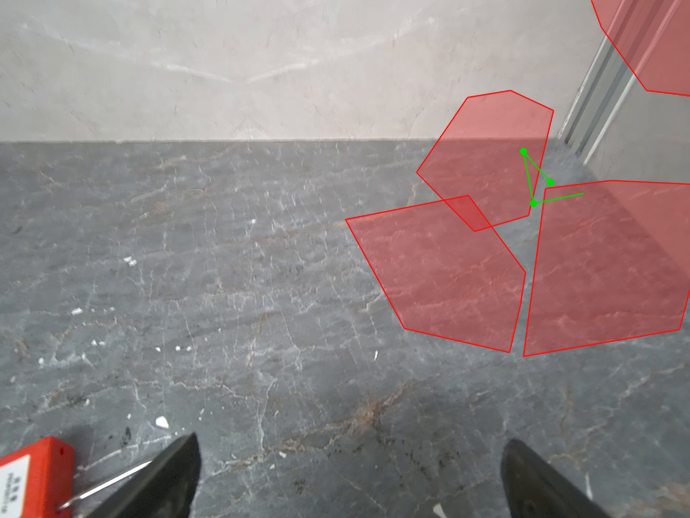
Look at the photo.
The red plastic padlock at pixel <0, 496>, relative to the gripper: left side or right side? left
